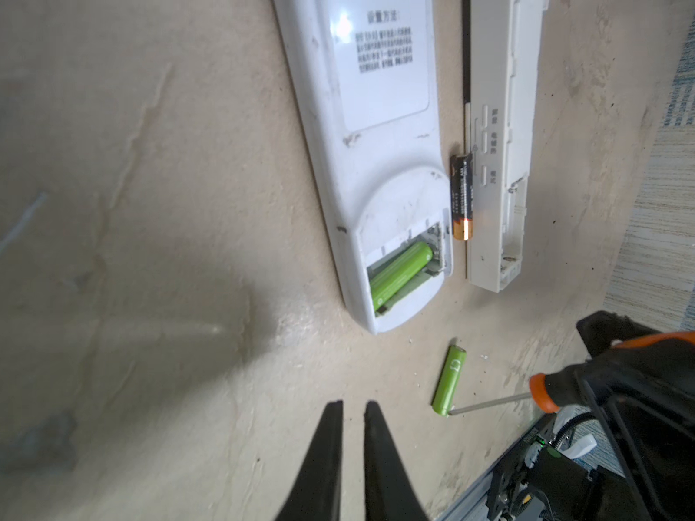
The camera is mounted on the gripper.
camera depth of the screwdriver at (x=674, y=361) - 113 millimetres.
closer one (the point at (x=412, y=180), the point at (x=178, y=95)) - The point at (x=178, y=95).
the point at (x=407, y=430) depth estimate - 191 millimetres.
direct distance the screwdriver at (x=674, y=361)–the point at (x=178, y=95) - 192 millimetres.
the point at (x=128, y=255) ↔ the point at (x=412, y=180) distance - 90 millimetres.
